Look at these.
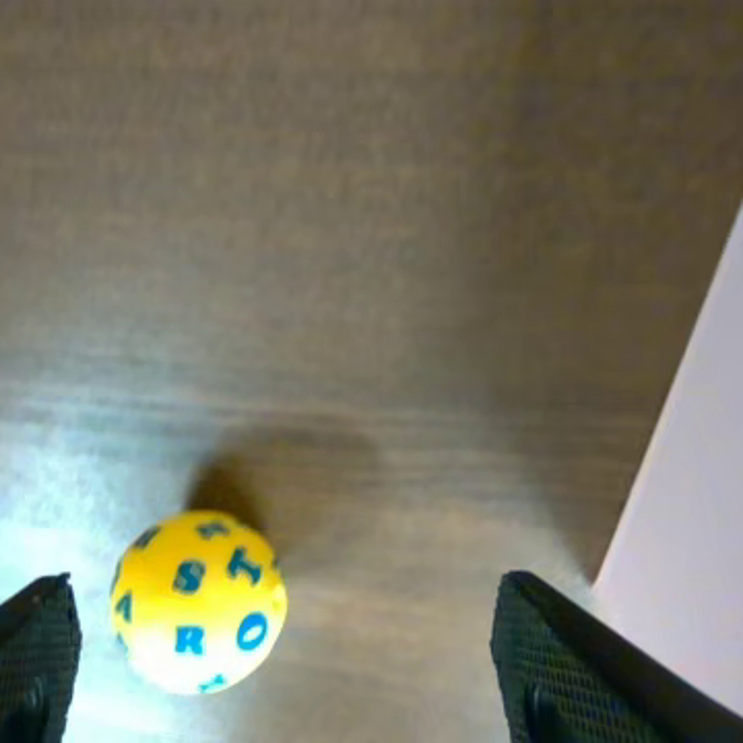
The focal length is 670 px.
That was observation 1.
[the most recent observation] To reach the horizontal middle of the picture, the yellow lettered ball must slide right.
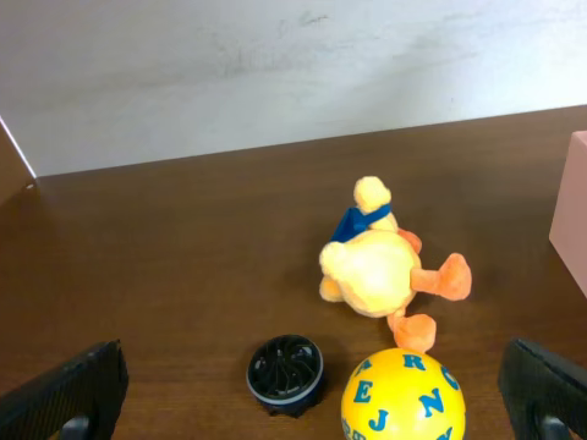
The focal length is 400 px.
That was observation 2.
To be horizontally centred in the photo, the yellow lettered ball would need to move left.
